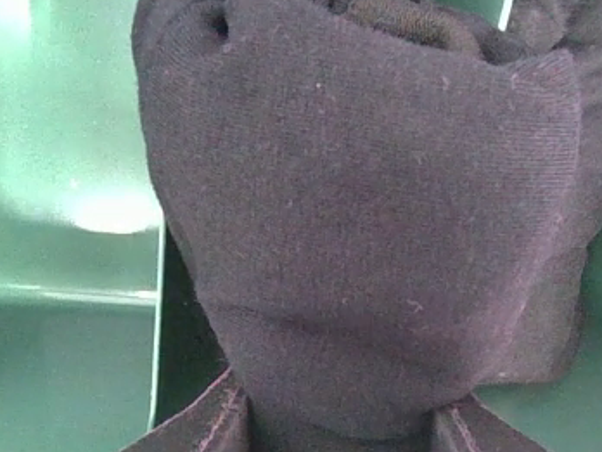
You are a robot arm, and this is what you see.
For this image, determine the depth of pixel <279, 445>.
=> The camera is separated from pixel <279, 445> by 113 millimeters.
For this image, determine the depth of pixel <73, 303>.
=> The camera is separated from pixel <73, 303> by 200 millimeters.
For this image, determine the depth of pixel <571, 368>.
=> The camera is separated from pixel <571, 368> by 186 millimeters.
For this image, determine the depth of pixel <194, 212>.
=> The camera is separated from pixel <194, 212> by 98 millimeters.
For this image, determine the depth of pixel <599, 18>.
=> The camera is separated from pixel <599, 18> by 139 millimeters.
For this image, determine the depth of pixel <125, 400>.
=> The camera is separated from pixel <125, 400> by 167 millimeters.
